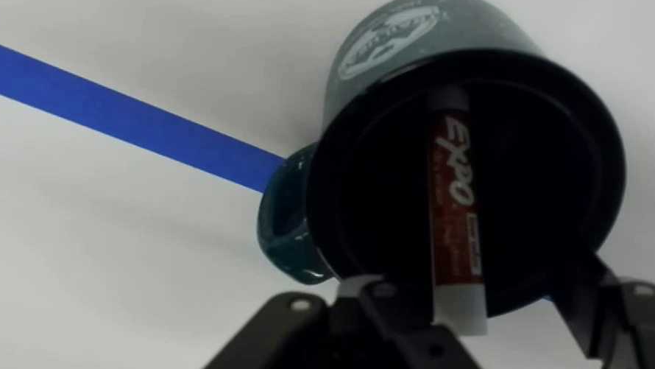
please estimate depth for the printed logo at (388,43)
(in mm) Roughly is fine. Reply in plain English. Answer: Looking through the camera, the printed logo at (388,43) is about 176 mm away.
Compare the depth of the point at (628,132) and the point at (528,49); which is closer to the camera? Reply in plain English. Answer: Between the point at (528,49) and the point at (628,132), the nearer to the camera turns out to be the point at (528,49).
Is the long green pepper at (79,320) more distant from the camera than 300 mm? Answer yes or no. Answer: I can't tell, because I don't see any long green pepper.
